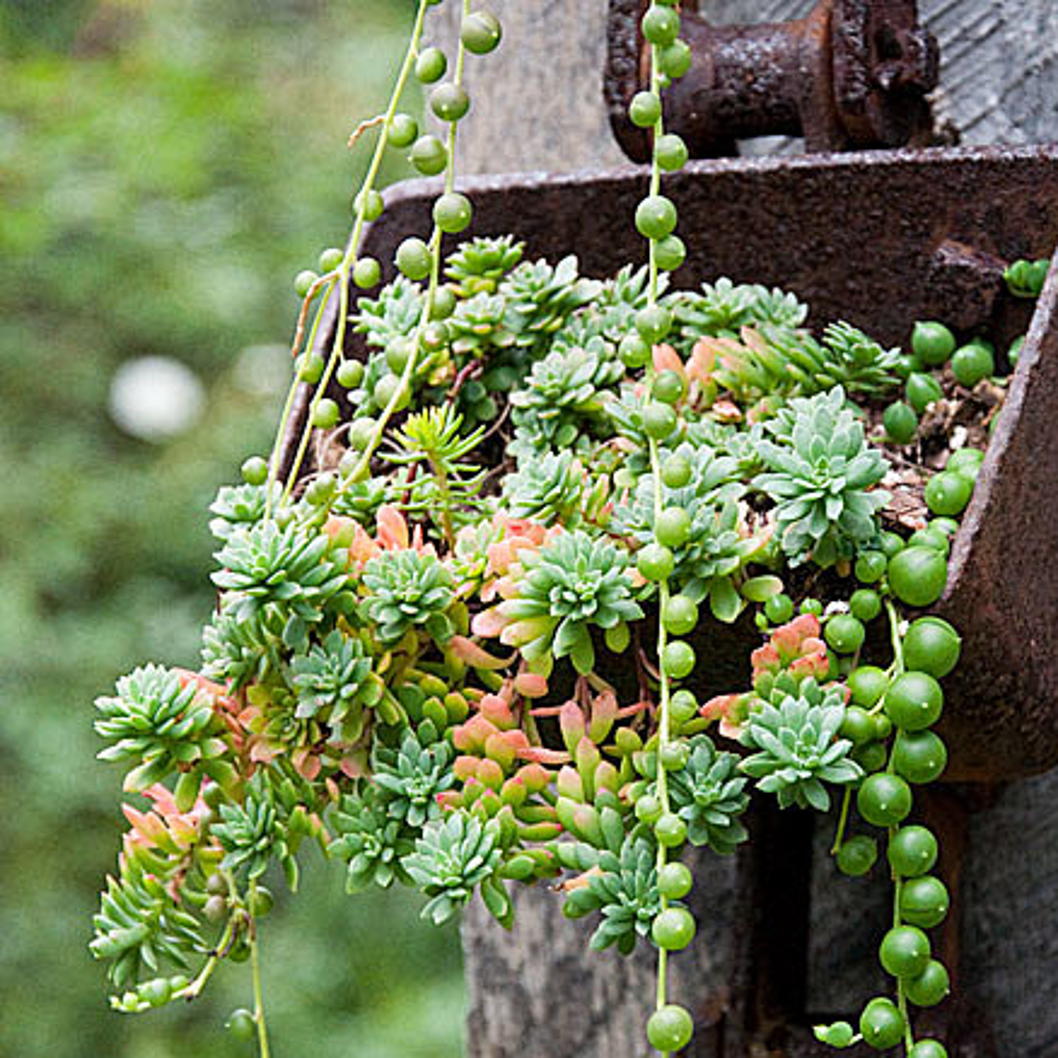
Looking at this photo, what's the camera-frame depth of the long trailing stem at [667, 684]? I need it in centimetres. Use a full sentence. In this image, the depth of the long trailing stem at [667, 684] is roughly 48.1 cm.
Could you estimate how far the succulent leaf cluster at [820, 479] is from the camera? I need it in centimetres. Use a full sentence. The camera sees the succulent leaf cluster at [820, 479] at a depth of 47.8 cm.
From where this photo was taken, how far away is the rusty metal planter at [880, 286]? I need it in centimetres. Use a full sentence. The camera sees the rusty metal planter at [880, 286] at a depth of 59.5 cm.
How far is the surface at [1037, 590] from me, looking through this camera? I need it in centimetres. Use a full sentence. In camera coordinates, the surface at [1037, 590] has a depth of 50.6 cm.
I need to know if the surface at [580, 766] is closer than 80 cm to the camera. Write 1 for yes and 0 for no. 1
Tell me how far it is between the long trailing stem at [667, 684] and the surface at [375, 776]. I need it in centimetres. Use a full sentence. A string stretched from the long trailing stem at [667, 684] to the surface at [375, 776] would measure 6.2 cm.
